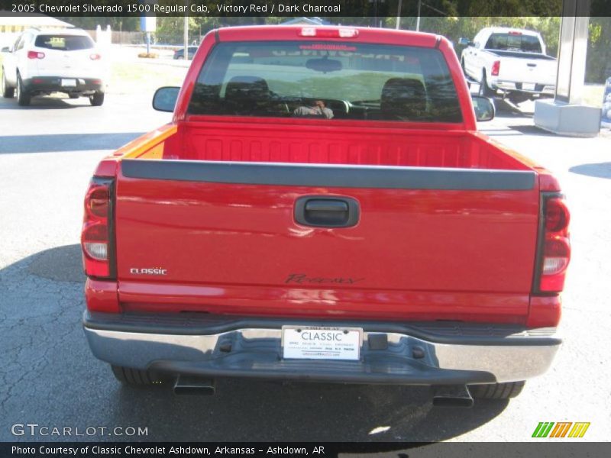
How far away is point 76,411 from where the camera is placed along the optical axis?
391 centimetres

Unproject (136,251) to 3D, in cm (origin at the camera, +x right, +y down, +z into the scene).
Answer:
(-72, 10, 322)

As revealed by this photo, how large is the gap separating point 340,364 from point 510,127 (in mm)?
15795

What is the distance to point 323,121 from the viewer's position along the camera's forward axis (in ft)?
16.4

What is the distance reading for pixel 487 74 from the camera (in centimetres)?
2108

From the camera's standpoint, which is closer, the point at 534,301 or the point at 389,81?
the point at 534,301

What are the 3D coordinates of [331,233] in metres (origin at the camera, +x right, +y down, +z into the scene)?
(0.11, 0.02, 3.16)

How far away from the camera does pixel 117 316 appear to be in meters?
3.32

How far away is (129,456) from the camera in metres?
3.51

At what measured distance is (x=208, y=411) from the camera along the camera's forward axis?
13.0ft

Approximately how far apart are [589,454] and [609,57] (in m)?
40.7

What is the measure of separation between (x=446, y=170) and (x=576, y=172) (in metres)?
9.17

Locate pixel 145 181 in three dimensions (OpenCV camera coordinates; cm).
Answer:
(-66, -20, 316)

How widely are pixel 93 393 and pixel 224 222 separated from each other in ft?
5.07

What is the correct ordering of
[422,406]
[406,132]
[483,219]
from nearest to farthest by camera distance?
[483,219] < [422,406] < [406,132]

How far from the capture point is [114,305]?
3.31 m

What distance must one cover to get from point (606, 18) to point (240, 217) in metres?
42.6

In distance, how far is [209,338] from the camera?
127 inches

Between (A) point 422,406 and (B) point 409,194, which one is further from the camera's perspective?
(A) point 422,406

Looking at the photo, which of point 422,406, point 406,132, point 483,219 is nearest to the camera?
point 483,219

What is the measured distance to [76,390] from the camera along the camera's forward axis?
416cm

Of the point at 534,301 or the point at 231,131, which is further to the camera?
the point at 231,131

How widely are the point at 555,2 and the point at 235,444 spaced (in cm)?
5313
